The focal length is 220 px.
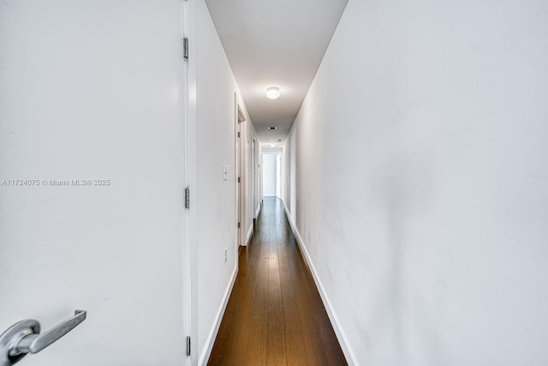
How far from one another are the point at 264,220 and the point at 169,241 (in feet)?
16.5

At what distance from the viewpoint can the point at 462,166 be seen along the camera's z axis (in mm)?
624

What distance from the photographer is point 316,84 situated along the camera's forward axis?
2627 millimetres

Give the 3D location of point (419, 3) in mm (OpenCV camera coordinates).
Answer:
(529, -656, 809)

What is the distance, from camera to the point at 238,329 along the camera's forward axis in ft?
6.01

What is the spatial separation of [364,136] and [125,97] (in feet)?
3.83

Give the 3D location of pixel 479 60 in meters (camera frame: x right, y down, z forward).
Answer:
(0.53, -0.32, 0.57)

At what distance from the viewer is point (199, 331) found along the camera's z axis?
1.36 metres

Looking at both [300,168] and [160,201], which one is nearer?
[160,201]

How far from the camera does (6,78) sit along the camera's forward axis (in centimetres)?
44

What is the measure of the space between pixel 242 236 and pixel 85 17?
353 cm

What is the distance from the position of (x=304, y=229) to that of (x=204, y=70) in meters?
2.72

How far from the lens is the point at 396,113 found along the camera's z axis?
96 cm

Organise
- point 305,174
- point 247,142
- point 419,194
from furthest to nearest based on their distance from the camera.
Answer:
1. point 247,142
2. point 305,174
3. point 419,194

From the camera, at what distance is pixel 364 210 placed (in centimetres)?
127

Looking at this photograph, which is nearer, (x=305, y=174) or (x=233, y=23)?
(x=233, y=23)

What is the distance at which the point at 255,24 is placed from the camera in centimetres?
177

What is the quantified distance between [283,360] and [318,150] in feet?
6.43

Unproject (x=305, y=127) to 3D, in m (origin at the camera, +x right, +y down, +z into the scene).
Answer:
(0.49, -0.87, 3.48)

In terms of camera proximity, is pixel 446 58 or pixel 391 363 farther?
pixel 391 363

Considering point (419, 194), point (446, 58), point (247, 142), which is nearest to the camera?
point (446, 58)

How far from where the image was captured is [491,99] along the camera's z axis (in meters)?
0.55

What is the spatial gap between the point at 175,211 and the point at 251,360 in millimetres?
1214
